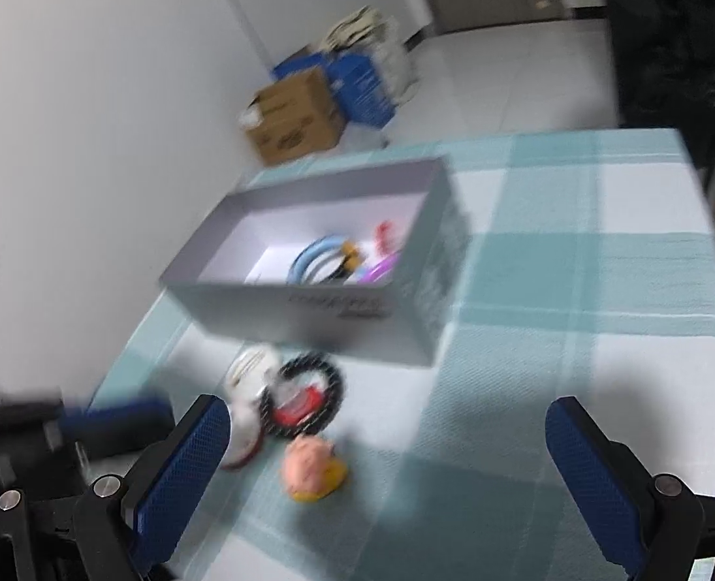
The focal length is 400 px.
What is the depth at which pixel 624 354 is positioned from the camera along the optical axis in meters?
0.150

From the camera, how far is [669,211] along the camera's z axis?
0.184 meters

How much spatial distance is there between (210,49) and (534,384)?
1.333m

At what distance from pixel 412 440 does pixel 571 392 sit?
74mm

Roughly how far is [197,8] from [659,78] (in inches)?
50.28

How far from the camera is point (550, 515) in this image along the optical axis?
123 millimetres

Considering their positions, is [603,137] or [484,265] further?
[603,137]

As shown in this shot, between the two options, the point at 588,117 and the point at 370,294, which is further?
the point at 588,117

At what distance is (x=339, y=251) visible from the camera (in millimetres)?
288

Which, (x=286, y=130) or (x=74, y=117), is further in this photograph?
(x=286, y=130)

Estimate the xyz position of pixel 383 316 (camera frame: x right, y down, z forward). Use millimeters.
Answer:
(11, 11, 173)

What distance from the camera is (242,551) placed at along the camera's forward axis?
16.3cm

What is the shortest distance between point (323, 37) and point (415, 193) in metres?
1.624

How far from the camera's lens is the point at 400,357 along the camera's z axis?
196mm

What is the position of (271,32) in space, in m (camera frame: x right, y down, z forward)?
(-0.337, -0.950, 1.253)

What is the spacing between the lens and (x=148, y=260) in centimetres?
102.7

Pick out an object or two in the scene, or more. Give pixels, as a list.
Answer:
- black beaded ring [301,397]

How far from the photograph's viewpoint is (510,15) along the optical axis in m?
1.846
